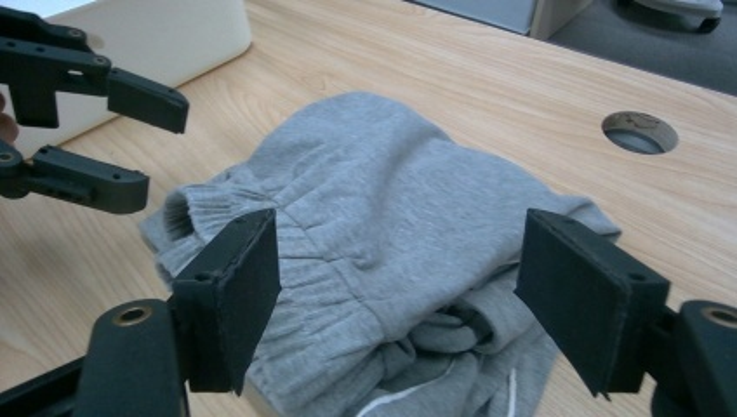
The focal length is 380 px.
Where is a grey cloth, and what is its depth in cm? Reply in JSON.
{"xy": [364, 202], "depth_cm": 19.4}
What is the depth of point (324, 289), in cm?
15.8
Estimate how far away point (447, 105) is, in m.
0.317
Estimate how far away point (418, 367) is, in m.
0.164
